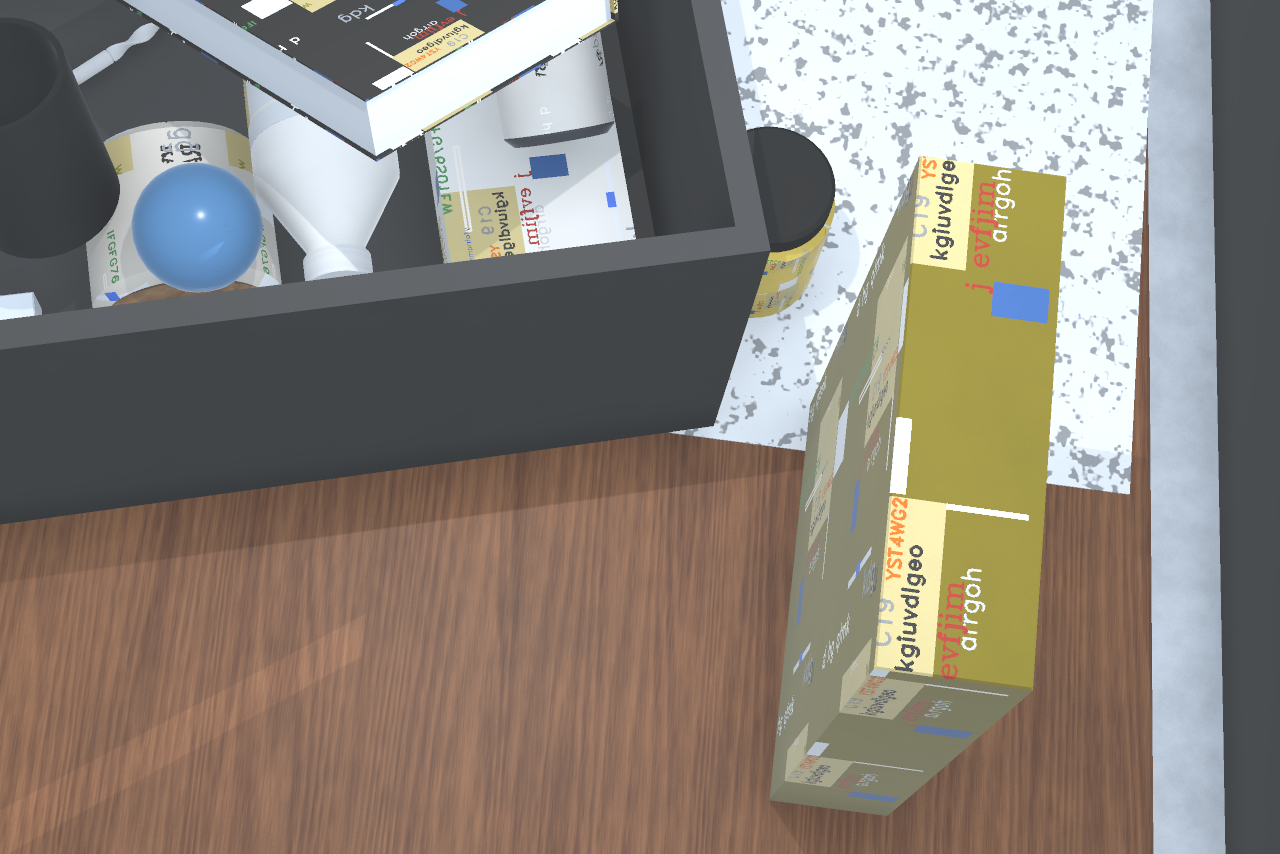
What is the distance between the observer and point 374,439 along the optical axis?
102.7cm

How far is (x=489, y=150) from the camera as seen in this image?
1.075m

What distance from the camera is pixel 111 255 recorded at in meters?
1.016

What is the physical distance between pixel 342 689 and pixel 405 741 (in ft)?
0.126

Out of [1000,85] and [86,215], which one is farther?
[1000,85]

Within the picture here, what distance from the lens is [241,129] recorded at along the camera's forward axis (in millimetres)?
1124

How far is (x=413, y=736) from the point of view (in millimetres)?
1037

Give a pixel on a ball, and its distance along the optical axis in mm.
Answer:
(197, 227), 955 mm

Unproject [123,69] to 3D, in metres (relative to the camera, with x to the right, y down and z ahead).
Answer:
(-0.261, -0.181, 1.130)

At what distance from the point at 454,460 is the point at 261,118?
0.635ft

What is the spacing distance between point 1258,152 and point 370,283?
1052mm

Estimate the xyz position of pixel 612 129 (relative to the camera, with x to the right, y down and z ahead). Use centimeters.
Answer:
(-1.3, -14.5, 108.6)

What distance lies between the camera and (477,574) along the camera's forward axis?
1063 millimetres

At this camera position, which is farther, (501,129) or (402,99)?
(501,129)

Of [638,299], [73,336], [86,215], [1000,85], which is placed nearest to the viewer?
[73,336]

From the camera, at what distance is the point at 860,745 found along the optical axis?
0.894 meters

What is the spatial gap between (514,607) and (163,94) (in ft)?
1.046

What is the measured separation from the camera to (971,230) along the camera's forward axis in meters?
0.823
